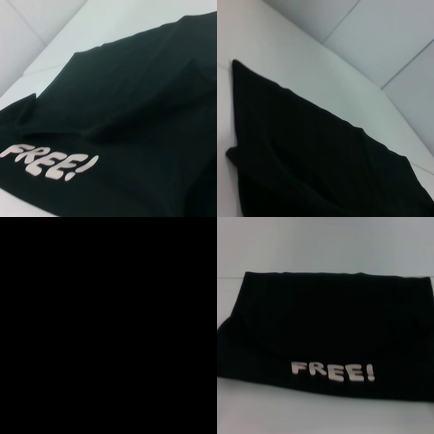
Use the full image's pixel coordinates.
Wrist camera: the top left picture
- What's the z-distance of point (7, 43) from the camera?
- That's 96.0 centimetres.
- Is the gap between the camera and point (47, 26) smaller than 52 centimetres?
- no
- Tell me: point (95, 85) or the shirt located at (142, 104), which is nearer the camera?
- The shirt located at (142, 104), I think.
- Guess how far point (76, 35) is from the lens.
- Estimated at 86.8 centimetres.
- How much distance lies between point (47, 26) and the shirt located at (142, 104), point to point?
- About 80.2 centimetres.
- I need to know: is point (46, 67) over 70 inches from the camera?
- no
